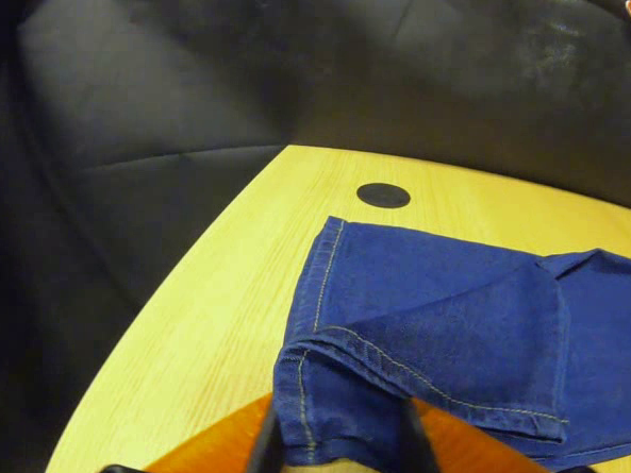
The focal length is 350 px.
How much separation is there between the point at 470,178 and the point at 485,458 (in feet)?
1.30

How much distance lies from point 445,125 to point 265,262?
30.0 cm

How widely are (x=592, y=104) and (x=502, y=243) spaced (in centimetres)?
27.7

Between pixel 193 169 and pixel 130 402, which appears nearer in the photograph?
pixel 130 402

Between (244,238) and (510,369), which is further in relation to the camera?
(244,238)

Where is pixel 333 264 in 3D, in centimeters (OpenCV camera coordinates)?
(1.3, 2.2, 24.0)

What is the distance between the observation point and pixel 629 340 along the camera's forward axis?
0.17 m

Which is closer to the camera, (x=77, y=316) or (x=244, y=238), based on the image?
(x=244, y=238)

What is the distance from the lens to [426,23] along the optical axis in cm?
30.3

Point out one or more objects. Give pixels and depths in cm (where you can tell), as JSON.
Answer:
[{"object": "stacked cuffs", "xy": [338, 402], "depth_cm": 13.5}, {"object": "jeans", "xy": [519, 338]}]

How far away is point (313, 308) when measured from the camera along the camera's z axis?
203 mm

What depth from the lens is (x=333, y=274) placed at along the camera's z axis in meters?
0.23

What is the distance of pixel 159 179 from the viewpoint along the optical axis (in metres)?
0.44

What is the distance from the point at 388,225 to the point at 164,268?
1.288 ft

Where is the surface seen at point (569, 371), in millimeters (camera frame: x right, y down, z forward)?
(153, 90, 148)

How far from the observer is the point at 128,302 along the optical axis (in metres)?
0.57

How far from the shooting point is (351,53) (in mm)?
346

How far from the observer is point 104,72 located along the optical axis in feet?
1.14
